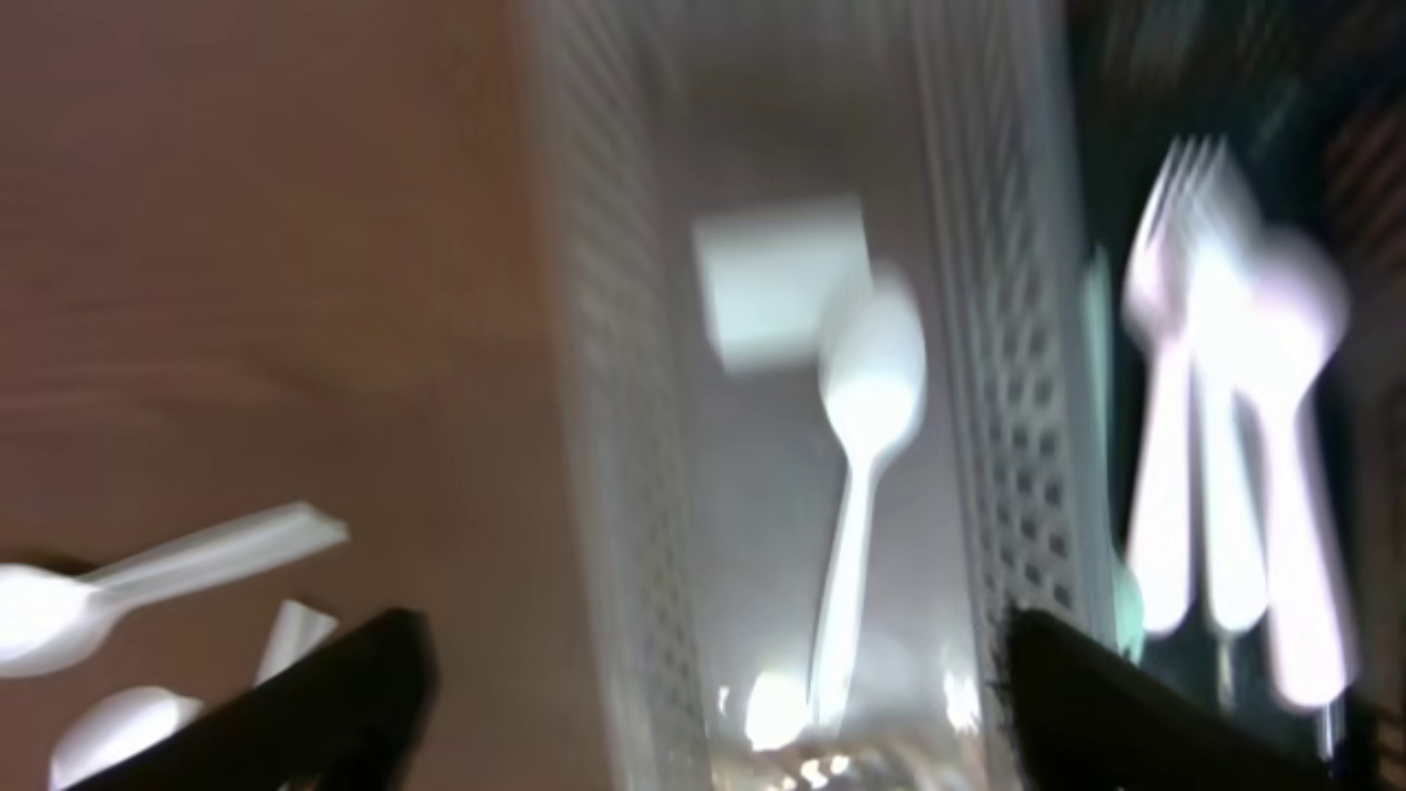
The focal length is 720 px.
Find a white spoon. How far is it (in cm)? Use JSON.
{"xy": [1286, 339], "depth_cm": 24.6}
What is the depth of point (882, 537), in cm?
27.5
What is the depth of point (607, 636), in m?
0.29
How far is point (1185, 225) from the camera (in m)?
0.25
